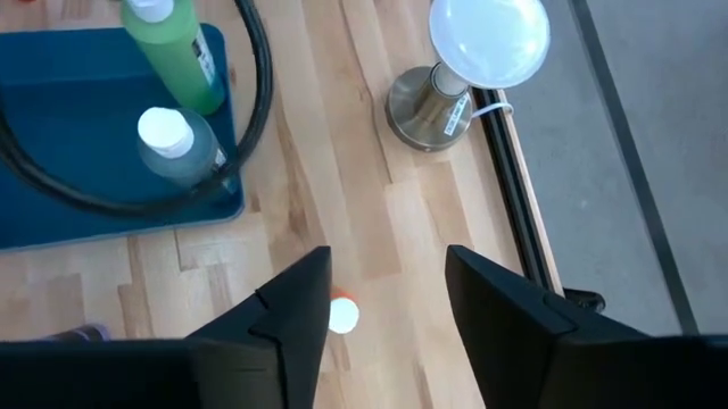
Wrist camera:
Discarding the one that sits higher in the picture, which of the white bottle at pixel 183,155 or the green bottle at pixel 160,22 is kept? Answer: The white bottle
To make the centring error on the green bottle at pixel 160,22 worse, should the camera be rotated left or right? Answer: Right
